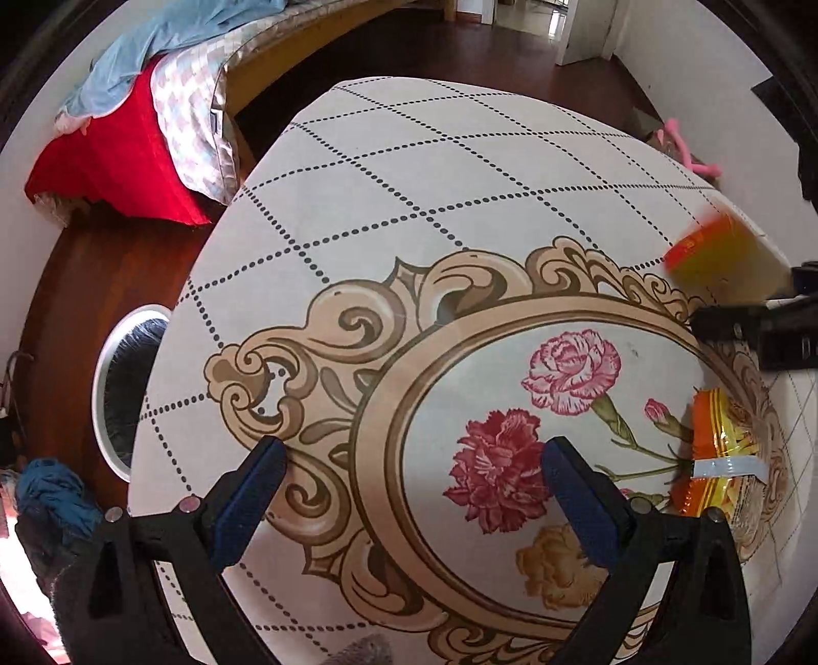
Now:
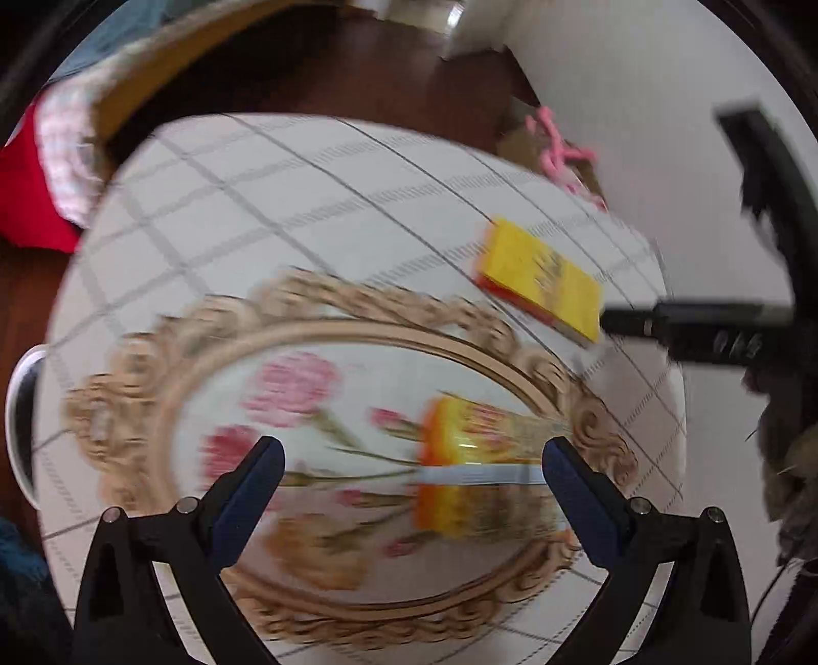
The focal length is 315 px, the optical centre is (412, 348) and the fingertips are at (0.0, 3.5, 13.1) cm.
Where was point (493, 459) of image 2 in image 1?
[750, 450]
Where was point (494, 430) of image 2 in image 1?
[747, 424]
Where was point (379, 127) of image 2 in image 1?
[581, 115]
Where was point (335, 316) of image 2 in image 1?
[611, 295]
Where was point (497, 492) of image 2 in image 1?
[747, 484]
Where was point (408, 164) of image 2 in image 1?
[625, 157]
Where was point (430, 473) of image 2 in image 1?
[705, 466]
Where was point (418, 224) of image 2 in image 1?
[653, 217]
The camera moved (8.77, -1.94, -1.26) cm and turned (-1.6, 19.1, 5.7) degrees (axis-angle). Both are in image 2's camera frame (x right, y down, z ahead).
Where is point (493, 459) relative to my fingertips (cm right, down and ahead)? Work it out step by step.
In image 1: (750, 450)
Lens distortion: too large to triangulate
Depth by eye ≈ 13.2 cm
Right of the camera ≈ 3.6 cm
Down from the camera ≈ 5.0 cm
Offset = (right, down, depth) − fingertips = (3.6, 5.0, 13.2) − (0.0, 3.5, 13.1) = (3.6, 1.5, 0.1) cm
Between the fingers? maybe
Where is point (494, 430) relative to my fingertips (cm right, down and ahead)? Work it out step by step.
In image 1: (747, 424)
Lens distortion: too large to triangulate
Depth by eye ≈ 13.8 cm
Right of the camera ≈ 3.8 cm
Down from the camera ≈ 3.8 cm
Offset = (right, down, depth) − fingertips = (3.8, 3.8, 13.8) − (0.0, 3.5, 13.1) = (3.8, 0.3, 0.7) cm
Between the fingers? maybe
